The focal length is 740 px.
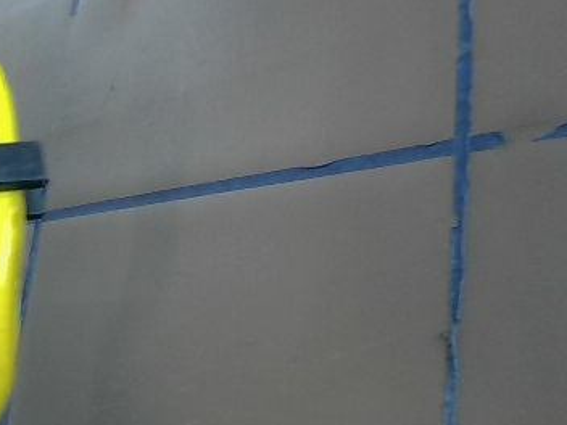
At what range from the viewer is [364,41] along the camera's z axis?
0.503 meters

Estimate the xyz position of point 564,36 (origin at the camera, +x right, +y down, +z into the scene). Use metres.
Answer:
(0.152, -0.095, 0.422)

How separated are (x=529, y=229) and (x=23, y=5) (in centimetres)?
61.0

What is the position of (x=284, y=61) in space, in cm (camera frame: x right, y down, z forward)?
(0.0, -10.7, 54.0)

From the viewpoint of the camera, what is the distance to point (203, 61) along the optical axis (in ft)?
1.945

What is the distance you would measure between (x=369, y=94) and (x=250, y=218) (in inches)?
4.54

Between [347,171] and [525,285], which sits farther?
[347,171]

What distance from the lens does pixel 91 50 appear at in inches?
27.26

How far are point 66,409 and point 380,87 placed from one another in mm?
342

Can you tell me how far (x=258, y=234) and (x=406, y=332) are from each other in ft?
0.434

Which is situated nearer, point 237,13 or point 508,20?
point 508,20

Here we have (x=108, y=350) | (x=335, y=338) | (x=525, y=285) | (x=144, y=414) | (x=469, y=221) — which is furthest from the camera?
(x=108, y=350)

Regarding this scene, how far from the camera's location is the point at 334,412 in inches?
17.07

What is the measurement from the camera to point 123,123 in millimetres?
632

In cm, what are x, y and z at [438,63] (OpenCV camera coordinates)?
(9.3, -9.0, 46.4)

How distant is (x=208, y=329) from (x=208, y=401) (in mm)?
50

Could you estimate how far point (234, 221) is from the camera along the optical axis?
524mm

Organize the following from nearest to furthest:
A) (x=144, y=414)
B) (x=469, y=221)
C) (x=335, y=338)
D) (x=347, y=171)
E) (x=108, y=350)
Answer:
(x=469, y=221), (x=335, y=338), (x=347, y=171), (x=144, y=414), (x=108, y=350)

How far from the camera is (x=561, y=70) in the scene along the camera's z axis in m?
0.417

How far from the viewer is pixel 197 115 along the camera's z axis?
0.579 m

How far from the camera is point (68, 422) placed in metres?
0.567

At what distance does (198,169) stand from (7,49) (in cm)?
35.5

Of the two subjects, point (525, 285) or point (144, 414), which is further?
point (144, 414)
